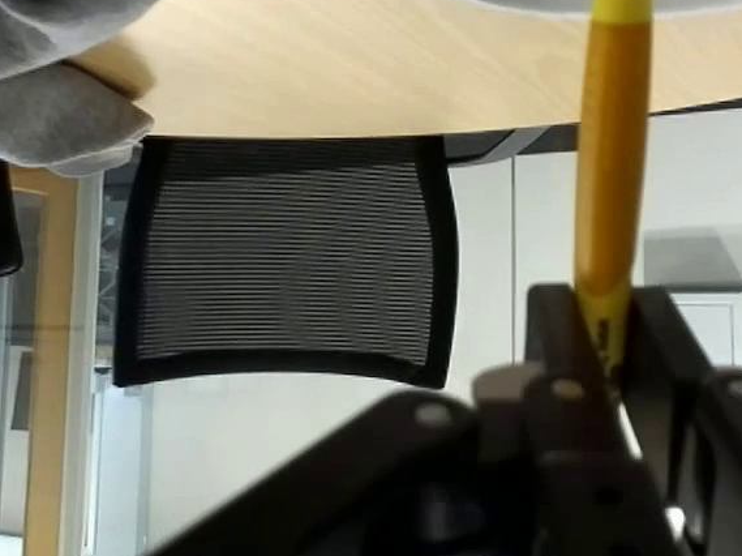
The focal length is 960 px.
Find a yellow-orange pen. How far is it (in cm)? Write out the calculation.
Pixel: (612, 123)
Opposite edges: (578, 139), (646, 144)
Size in pixels = √((646 − 578)² + (144 − 139)²) = 68 px
True size ≈ 1.1 cm
Depth = focal length × true size / size in pixels = 960 × 1.1 / 68 = 15.5 cm
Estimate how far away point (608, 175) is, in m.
0.154
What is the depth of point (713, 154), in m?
3.516
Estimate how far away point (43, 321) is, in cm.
435.0
